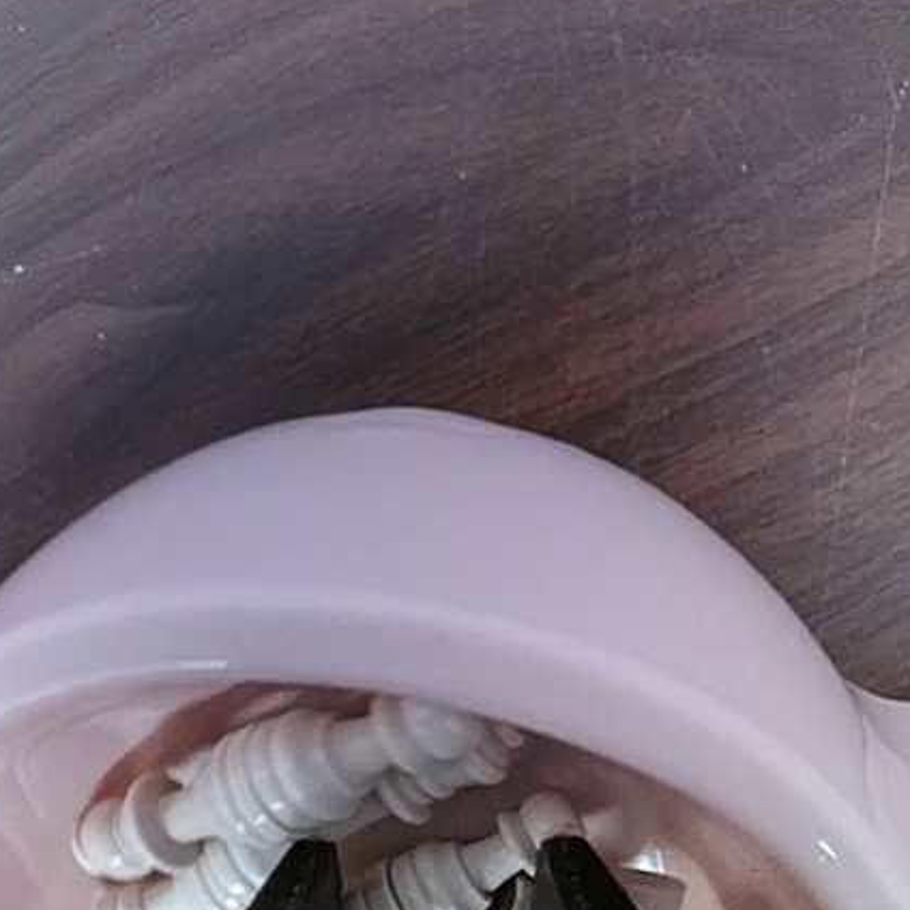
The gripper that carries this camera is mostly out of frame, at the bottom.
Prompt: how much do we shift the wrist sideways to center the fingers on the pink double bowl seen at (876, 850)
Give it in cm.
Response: right by 3.8cm

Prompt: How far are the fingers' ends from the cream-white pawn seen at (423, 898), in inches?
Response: 0.2in

